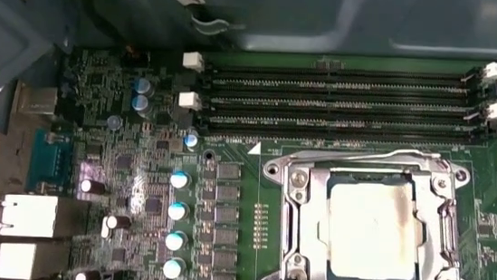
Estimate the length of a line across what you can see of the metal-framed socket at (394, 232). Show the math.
True span ≈ 8.3 cm
Edge pixels: (283, 234), (457, 231)
Span in the image = sqrt((457 - 283)^2 + (234 - 231)^2) = 174 px
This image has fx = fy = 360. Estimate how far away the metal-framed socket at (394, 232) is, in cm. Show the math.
Distance = focal length * true span / span in the image = 360 * 8.3 / 174 = 17.2 cm
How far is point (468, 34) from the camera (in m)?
0.171
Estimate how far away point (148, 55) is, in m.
0.191
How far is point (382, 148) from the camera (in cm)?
18.0
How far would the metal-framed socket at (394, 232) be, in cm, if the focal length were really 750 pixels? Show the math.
Distance = focal length * true span / span in the image = 750 * 8.3 / 174 = 35.8 cm
